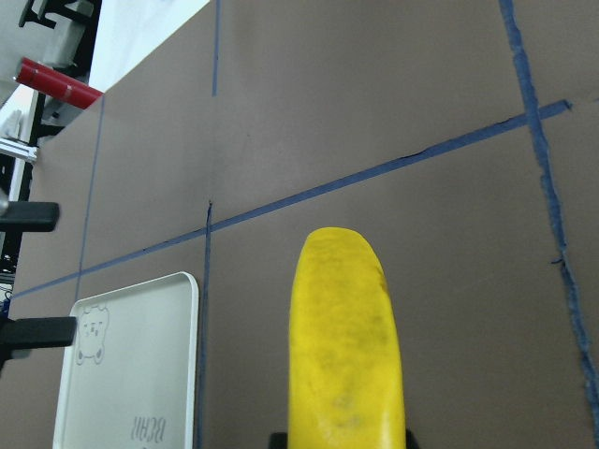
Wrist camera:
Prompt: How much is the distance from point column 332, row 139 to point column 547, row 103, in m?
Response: They're about 0.205 metres apart.

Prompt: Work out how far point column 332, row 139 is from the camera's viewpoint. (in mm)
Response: Looks like 462 millimetres.

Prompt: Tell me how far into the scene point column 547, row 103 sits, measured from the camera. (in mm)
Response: 323 millimetres, roughly.

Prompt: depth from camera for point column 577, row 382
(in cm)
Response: 27.4 centimetres, roughly.

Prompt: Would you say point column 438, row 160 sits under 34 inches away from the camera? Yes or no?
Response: Yes

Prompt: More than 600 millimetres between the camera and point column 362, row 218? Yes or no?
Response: No

